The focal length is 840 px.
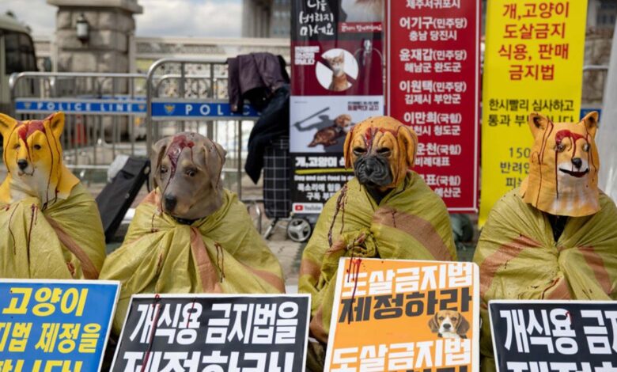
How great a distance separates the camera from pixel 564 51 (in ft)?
20.5

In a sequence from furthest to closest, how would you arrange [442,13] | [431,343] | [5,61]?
[5,61]
[442,13]
[431,343]

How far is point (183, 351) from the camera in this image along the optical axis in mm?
3479

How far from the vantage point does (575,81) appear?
20.6 ft

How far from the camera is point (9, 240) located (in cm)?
400

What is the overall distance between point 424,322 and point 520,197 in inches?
34.1

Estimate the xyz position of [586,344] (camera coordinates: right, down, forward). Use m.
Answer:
(1.11, 0.63, 3.38)

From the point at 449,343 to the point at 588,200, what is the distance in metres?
0.96

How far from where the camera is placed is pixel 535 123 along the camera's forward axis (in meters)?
3.93

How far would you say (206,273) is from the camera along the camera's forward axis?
3.91 metres

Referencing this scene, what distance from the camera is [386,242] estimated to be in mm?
3916

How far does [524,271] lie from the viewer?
12.5ft

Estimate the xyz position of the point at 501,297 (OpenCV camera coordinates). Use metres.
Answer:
(0.87, 0.51, 3.82)

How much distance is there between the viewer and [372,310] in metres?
3.53

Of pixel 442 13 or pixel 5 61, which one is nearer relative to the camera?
pixel 442 13

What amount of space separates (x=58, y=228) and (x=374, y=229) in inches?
60.4

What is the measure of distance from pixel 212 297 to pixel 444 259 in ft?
3.77

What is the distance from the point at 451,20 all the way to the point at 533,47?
657mm

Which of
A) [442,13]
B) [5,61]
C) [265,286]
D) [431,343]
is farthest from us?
[5,61]

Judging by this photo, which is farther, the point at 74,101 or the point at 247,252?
the point at 74,101

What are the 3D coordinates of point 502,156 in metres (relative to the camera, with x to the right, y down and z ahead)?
(1.50, -0.23, 6.51)

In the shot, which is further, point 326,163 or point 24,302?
point 326,163

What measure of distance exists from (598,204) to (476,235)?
4.21m
